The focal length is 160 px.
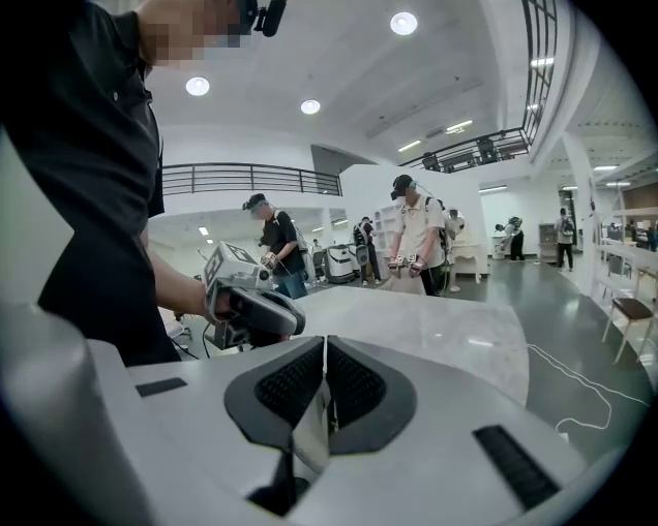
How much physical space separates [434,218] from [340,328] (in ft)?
4.11

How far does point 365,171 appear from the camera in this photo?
4648mm

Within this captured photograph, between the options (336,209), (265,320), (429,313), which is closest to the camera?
(265,320)

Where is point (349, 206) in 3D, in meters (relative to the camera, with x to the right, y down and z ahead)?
(0.752, -2.123, 5.587)

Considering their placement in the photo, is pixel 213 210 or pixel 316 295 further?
pixel 213 210

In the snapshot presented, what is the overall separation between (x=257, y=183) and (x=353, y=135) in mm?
5366

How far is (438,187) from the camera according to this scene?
3.20 metres

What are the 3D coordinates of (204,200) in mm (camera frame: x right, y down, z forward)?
(-3130, -1548, 3148)

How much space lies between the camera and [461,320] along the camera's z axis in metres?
0.47

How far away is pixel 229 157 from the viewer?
3491 millimetres

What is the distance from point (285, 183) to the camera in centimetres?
460.6

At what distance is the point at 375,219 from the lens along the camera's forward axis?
4.75 m

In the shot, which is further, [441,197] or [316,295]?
[441,197]

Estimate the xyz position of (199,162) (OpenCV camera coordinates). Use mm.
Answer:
(-3509, -2696, 3034)

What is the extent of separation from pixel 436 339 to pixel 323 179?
19.597 feet

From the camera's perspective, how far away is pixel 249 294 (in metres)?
0.21

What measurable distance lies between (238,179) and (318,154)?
334.9cm

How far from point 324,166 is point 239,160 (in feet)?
10.62

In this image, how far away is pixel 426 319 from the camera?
0.56 meters

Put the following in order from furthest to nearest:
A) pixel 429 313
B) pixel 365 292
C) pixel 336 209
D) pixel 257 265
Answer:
pixel 336 209, pixel 365 292, pixel 429 313, pixel 257 265

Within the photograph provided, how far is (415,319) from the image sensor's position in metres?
0.58

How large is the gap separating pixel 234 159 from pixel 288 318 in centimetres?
528.8

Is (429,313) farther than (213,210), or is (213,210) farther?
(213,210)
